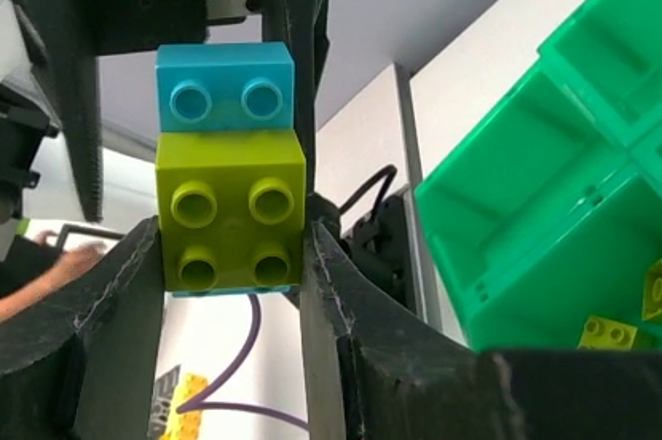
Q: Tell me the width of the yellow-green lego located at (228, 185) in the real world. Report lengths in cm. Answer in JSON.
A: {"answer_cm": 3.1}
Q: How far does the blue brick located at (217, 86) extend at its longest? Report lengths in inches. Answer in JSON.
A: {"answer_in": 1.2}
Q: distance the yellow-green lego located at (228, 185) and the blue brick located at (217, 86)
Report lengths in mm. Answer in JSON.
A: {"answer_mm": 24}
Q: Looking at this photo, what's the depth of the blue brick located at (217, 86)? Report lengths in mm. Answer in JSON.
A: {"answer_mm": 140}
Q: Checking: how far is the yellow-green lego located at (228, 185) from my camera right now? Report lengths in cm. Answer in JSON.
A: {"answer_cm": 13.1}
